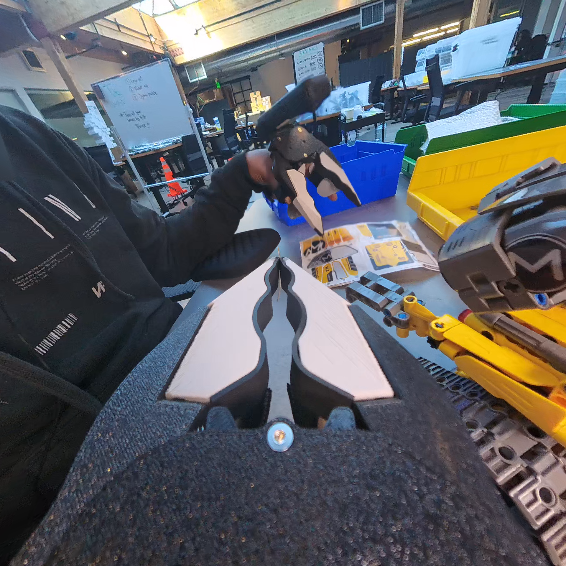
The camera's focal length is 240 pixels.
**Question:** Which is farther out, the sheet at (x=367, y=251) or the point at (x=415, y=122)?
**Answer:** The point at (x=415, y=122).

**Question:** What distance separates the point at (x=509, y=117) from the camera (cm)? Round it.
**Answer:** Roughly 57 cm.

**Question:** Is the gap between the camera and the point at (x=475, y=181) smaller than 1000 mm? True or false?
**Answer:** True.

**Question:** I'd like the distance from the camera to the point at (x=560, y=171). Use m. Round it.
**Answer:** Roughly 0.10 m.

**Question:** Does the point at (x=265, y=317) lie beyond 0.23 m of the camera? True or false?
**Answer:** False.

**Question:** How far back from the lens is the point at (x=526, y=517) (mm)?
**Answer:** Roughly 85 mm.

